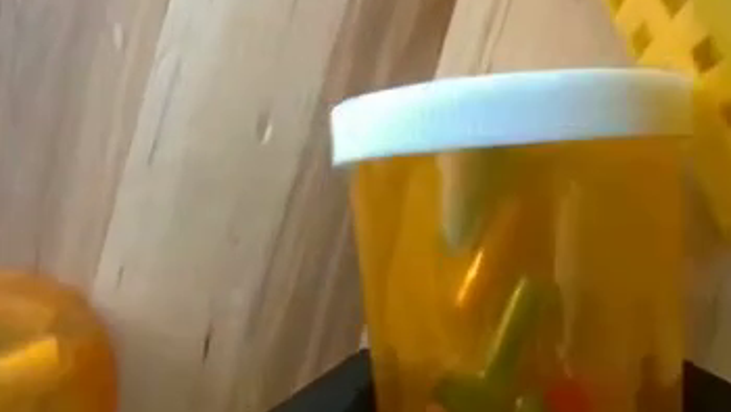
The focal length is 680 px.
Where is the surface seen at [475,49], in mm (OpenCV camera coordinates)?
(18, -25, 111)

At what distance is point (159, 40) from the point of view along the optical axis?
0.12 m

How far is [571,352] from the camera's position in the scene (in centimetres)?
7.3

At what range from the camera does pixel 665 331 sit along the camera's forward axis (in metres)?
0.08

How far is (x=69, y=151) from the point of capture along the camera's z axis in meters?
0.12

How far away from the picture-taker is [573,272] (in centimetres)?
7.2

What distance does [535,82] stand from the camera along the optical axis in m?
0.07

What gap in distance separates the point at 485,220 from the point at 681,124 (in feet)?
0.08

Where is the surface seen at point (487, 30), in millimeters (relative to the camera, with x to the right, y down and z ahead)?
(20, -28, 111)

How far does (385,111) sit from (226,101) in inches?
1.90

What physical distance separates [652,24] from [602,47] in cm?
2.4

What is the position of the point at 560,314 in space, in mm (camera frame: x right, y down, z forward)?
(22, 12, 72)

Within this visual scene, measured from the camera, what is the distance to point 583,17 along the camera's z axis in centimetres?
11.0

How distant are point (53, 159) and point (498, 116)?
8.0cm

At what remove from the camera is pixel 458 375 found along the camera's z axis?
75mm

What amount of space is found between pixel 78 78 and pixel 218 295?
0.134 ft

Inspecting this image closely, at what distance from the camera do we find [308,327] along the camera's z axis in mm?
112

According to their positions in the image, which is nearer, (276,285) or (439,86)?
(439,86)

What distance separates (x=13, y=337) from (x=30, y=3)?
0.173 feet

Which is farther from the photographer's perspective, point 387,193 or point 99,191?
point 99,191

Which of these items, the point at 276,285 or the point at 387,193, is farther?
the point at 276,285
